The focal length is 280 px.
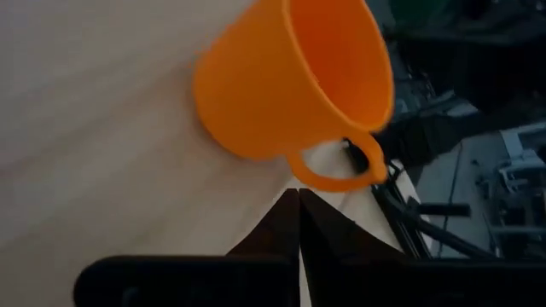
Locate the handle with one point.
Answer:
(339,184)

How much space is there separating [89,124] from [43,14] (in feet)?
0.168

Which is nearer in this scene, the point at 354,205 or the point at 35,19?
the point at 35,19

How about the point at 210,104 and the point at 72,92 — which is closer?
the point at 72,92

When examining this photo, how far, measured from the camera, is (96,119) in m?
0.128

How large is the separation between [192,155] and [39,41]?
0.274 feet

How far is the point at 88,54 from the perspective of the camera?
0.426 ft

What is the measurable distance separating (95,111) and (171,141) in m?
0.037

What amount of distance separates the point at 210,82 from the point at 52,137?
76 millimetres

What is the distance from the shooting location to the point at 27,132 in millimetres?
110

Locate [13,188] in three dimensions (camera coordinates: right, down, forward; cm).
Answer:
(-10.0, 1.2, 10.4)

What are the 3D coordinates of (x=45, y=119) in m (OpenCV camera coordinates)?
(-0.096, -0.015, 0.115)

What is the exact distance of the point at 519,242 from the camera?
12.057 ft

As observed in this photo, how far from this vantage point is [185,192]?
0.151 metres

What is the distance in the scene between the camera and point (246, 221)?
0.582 ft

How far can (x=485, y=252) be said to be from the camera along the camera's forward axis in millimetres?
536

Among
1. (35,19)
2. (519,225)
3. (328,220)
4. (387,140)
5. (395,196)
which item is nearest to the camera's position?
(328,220)

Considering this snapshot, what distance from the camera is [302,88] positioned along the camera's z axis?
0.110 m
